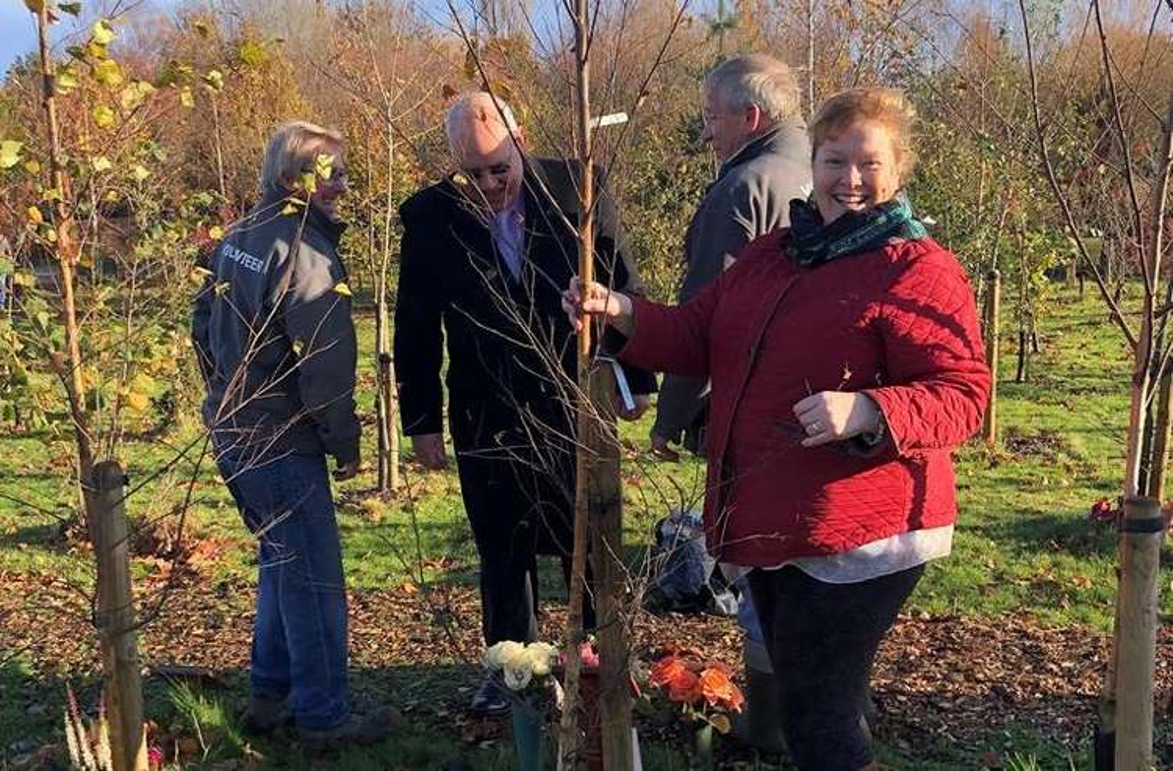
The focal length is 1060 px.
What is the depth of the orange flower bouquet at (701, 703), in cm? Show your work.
Edge pixels: (659, 656), (714, 770)
Physical size ≈ 35.8 cm
Size in the image = sqrt((714 - 659)^2 + (770 - 656)^2) = 127 px
Depth = focal length * physical size / size in the image = 1060 * 35.8 / 127 = 298.8 cm
